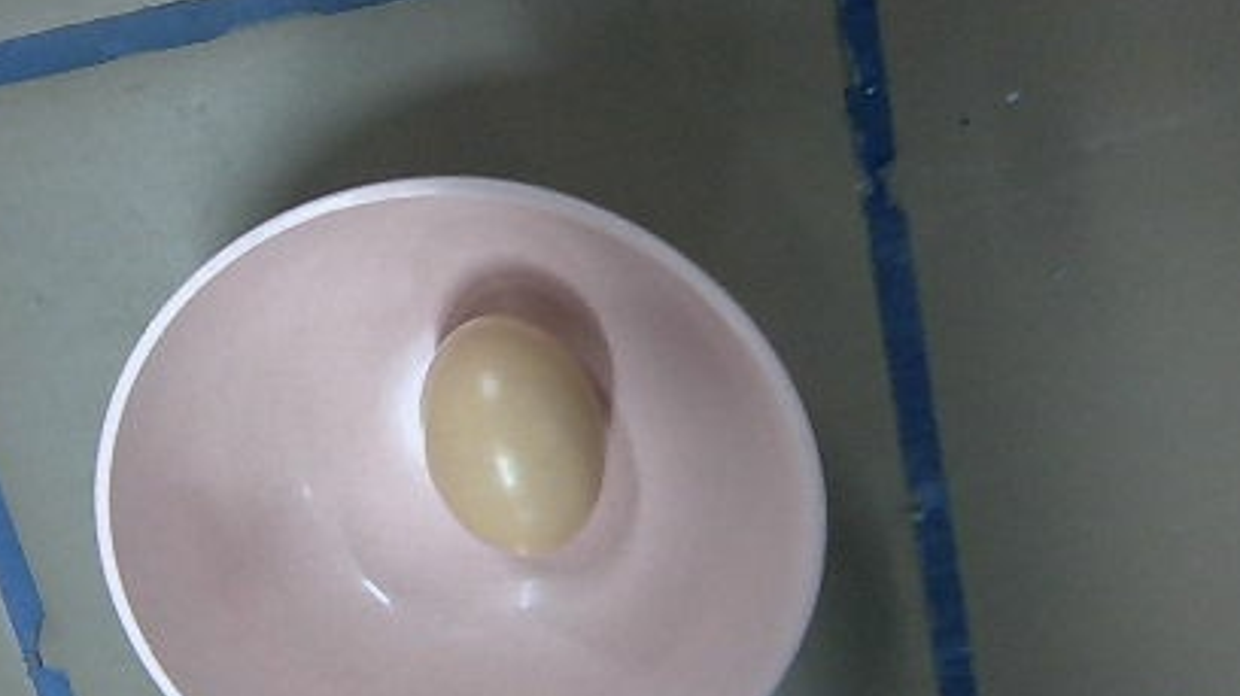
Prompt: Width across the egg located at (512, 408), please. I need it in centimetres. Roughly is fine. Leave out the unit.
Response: 4

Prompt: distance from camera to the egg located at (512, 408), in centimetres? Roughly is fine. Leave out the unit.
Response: 31

